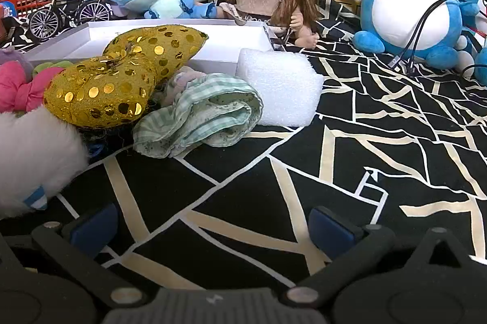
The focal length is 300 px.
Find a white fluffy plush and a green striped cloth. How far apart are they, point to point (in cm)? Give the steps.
White fluffy plush: pixel (20, 157), depth ≈ 14.2 cm
Green striped cloth: pixel (202, 117), depth ≈ 17.7 cm
Offset across the image ≈ 10.3 cm
Depth offset = 17.7 - 14.2 = 3.5 cm
Total distance = sqrt(offset across the image^2 + depth offset^2) = sqrt(10.3^2 + 3.5^2) = 10.9 cm
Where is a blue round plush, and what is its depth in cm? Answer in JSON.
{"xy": [410, 12], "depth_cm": 40.1}
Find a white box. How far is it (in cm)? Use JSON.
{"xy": [233, 37], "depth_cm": 45.8}
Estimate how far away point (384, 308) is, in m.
0.046
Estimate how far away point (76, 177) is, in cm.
17.0
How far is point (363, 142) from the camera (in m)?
0.223
